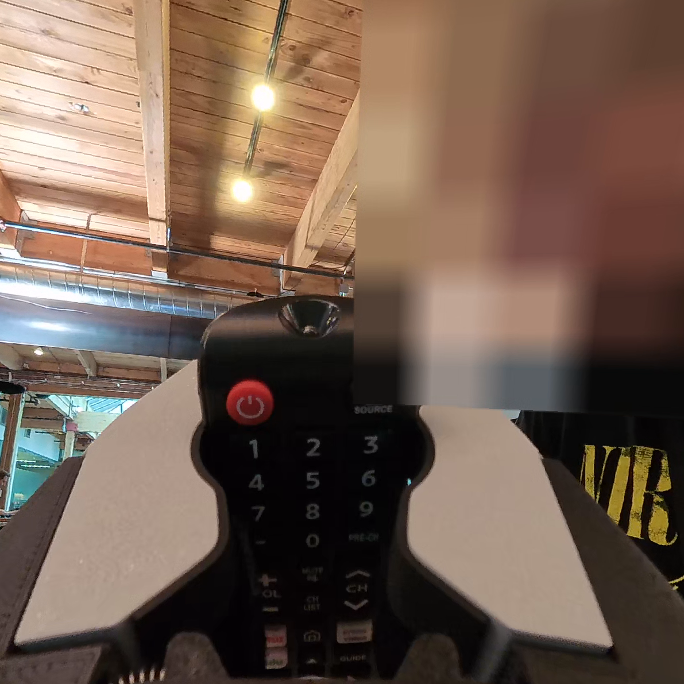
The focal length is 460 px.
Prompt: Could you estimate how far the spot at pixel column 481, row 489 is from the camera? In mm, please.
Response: 82 mm

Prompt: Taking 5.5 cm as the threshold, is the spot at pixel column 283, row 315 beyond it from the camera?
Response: Yep

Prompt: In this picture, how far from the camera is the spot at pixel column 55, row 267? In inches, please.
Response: 154.4 in

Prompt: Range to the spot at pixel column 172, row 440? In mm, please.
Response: 90 mm

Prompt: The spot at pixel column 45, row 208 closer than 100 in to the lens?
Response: Nope

